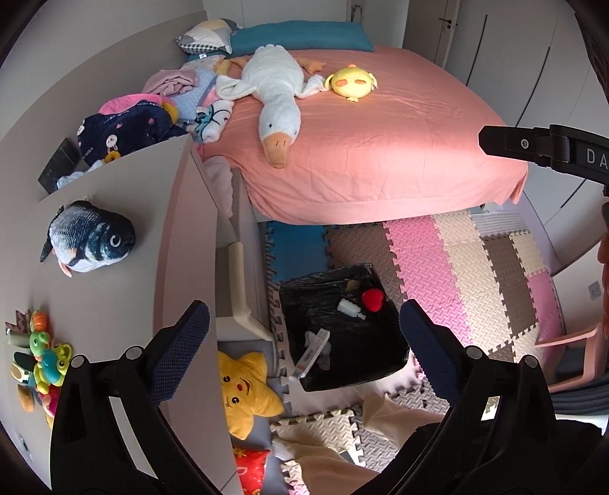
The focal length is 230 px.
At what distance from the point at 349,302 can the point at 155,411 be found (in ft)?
2.823

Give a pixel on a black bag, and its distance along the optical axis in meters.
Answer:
[365, 354], 0.768 meters

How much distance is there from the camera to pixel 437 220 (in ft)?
3.570

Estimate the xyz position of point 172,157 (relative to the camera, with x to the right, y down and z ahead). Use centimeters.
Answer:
(-18.4, -11.7, 27.2)

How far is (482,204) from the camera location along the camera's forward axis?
1134mm

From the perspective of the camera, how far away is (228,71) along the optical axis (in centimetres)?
107.9

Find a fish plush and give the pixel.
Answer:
(90,236)

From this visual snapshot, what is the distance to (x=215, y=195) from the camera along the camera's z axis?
1.430 ft

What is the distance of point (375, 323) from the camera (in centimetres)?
82.5

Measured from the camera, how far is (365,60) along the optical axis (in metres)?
1.178

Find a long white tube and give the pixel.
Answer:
(312,354)

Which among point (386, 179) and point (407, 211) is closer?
point (386, 179)

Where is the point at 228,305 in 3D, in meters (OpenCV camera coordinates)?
(-0.174, 0.142, 0.494)

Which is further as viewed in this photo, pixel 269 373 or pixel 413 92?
pixel 413 92

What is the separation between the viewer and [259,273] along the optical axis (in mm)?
855

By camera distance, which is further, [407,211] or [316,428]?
[407,211]

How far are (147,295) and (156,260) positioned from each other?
37 millimetres

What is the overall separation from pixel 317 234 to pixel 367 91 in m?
0.695

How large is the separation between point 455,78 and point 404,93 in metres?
0.779

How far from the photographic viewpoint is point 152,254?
201 mm

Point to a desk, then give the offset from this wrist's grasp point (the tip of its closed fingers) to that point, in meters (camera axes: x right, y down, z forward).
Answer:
[114, 297], offset (-0.195, 0.022, 0.045)

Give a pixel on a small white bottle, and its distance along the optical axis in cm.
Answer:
[352, 308], 84.5 cm
